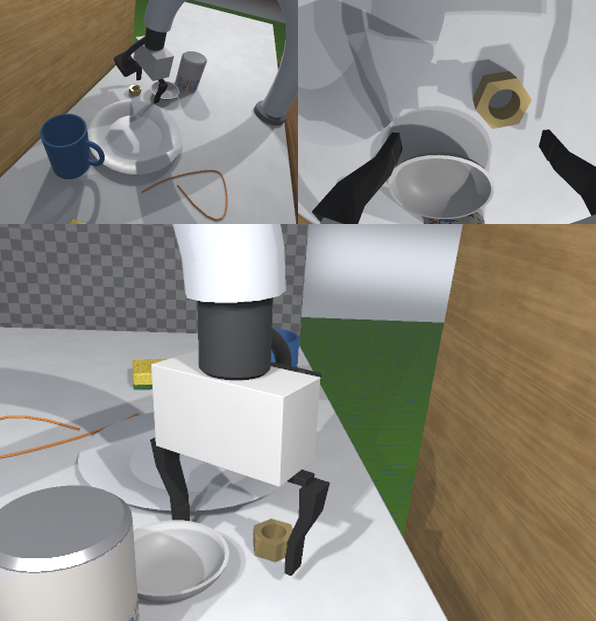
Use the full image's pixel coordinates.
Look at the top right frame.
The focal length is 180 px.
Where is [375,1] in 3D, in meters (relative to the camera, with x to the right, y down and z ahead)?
(-0.046, -0.066, 0.091)

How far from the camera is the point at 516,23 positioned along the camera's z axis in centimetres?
10.0

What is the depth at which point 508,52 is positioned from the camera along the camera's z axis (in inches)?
4.30

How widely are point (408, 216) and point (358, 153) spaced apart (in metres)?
0.106

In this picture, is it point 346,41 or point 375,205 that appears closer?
point 346,41

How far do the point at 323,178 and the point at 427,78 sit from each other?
0.600ft

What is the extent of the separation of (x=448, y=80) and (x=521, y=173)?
0.377 ft

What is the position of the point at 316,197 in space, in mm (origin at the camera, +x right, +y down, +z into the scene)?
(-193, 133, 202)

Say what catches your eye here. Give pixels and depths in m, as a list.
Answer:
- bowl [441, 185]: 0.160 m
- nut [507, 110]: 0.119 m

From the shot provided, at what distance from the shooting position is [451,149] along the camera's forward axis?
0.145 metres

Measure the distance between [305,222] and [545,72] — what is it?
0.618 metres

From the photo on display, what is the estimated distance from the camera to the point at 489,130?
13.6 centimetres

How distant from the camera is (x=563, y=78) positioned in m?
0.116

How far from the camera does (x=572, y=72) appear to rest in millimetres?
113

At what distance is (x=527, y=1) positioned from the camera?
9.3cm

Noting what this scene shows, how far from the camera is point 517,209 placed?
0.622ft
